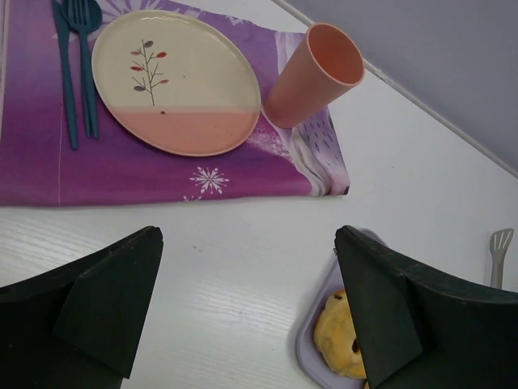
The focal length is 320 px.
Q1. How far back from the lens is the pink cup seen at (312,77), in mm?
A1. 358 millimetres

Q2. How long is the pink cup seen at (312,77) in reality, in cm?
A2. 13.8 centimetres

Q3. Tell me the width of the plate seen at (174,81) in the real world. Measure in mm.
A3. 206 millimetres

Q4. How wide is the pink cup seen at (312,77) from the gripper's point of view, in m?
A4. 0.075 metres

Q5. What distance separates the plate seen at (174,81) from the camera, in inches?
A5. 15.3 inches

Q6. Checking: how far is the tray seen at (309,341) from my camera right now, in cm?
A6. 37.2 centimetres

